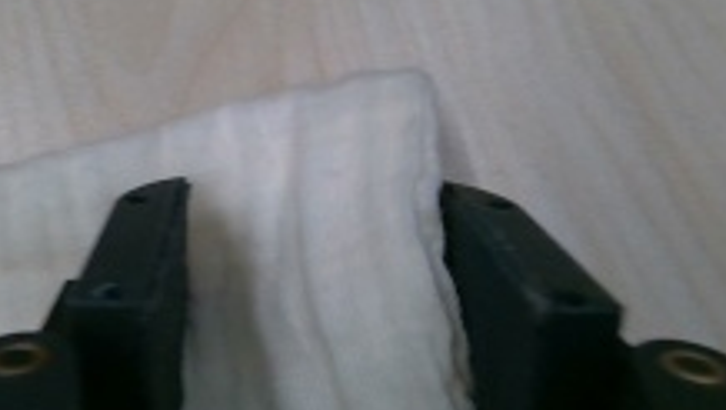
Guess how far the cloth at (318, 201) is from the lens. around 9.6 cm
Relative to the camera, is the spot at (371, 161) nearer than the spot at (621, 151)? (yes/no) yes
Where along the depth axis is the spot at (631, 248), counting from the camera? around 12.5 cm
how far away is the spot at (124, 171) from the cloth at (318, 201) around 3.9 cm
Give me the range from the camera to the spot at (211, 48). around 12.8 cm
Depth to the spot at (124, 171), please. around 11.6 cm
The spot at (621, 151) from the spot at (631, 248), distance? around 1.7 cm
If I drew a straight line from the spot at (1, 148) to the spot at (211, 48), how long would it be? around 4.1 cm
